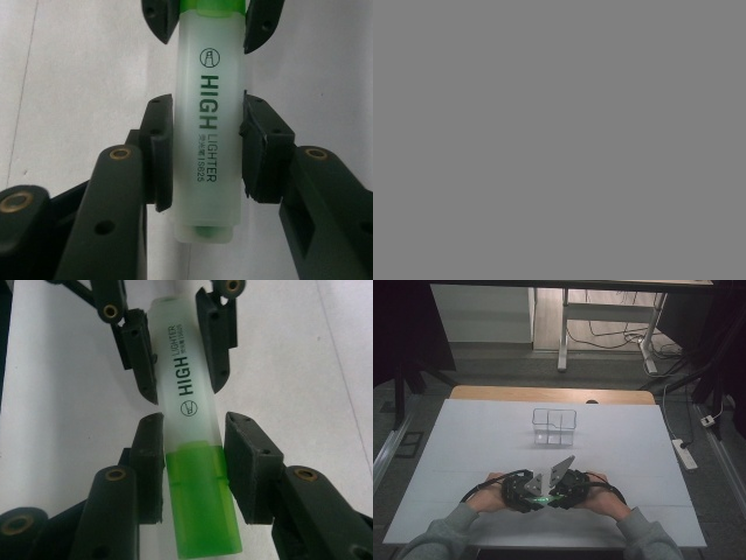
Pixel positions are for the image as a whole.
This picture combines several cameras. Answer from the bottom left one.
Question: Please report the distance between the lens and the green cap near (202, 497). (Unit: mm)
Answer: Approximately 78 millimeters

Question: Seen from the camera, which is farther off, the point at (42, 474) or the point at (202, 476)?
Answer: The point at (42, 474)

Question: Estimate the distance from the camera to the point at (43, 416). (Unit: mm)
Answer: Approximately 139 millimeters

Question: What's the range from the camera to the point at (278, 416) (mm)?
Answer: Approximately 144 millimeters

Question: Report the depth value at the point at (79, 444). (Unit: mm)
Answer: Approximately 136 millimeters

Question: Out of the point at (154, 323) and the point at (359, 453), which one is the farther away?
Answer: The point at (359, 453)

